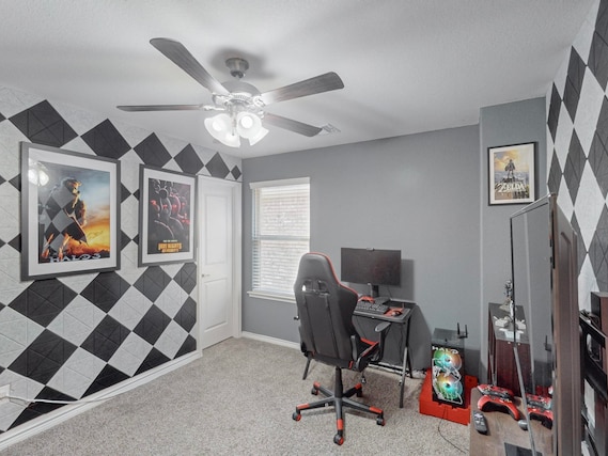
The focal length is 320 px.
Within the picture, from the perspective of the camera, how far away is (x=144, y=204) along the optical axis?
2.92m

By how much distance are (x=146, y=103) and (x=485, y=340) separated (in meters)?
3.15

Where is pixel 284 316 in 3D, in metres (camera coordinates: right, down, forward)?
(-0.24, 1.08, 3.86)

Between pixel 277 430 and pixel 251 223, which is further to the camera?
pixel 251 223

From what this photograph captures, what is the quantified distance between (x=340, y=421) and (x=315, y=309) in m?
0.80

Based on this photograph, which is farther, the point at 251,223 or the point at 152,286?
the point at 251,223

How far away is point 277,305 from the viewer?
3.91 m

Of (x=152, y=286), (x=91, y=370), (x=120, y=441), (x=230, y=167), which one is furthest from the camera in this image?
(x=230, y=167)

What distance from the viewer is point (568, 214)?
1.74m

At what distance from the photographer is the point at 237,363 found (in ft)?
10.9

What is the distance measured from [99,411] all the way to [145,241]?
141cm

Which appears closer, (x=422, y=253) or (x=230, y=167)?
(x=422, y=253)

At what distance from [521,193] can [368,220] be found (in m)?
1.37

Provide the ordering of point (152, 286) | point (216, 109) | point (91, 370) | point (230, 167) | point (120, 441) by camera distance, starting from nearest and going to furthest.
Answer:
point (216, 109)
point (120, 441)
point (91, 370)
point (152, 286)
point (230, 167)

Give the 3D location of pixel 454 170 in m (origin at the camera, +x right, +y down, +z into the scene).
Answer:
(1.37, -0.53, 2.97)

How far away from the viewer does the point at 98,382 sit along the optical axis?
254 cm

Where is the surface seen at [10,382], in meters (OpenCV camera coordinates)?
(-1.98, 1.04, 2.04)

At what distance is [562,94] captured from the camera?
186cm

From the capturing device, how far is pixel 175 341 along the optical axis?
322cm

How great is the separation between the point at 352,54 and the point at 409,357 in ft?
8.88

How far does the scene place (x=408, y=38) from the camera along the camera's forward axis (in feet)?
5.24

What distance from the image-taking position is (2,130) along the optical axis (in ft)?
6.61

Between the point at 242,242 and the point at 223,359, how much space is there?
1.43 metres
